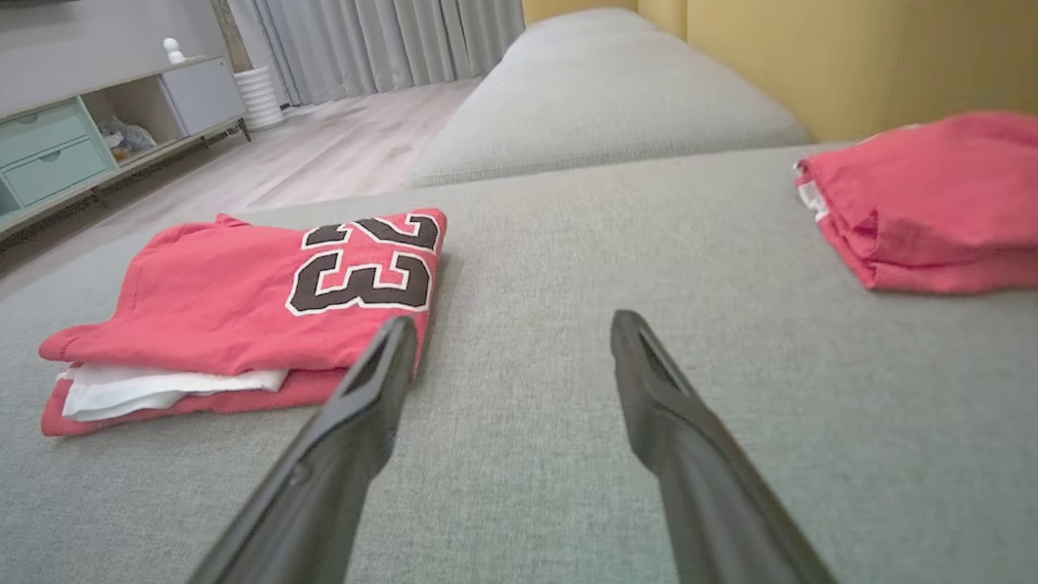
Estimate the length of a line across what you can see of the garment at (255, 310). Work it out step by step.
Real span ≈ 21.2 cm
Edges: (49, 337), (433, 287)
Span in pixels = √((433 − 49)² + (337 − 287)²) = 387 px
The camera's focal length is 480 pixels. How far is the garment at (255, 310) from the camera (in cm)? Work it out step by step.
Distance from the camera = focal length × real span ÷ span in pixels = 480 × 21.2 ÷ 387 = 26.3 cm
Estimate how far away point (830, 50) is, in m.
0.585
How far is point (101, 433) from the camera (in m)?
0.248
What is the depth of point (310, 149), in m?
2.462
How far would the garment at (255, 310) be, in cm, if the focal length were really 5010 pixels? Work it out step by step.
Distance from the camera = focal length × real span ÷ span in pixels = 5010 × 21.2 ÷ 387 = 274.4 cm
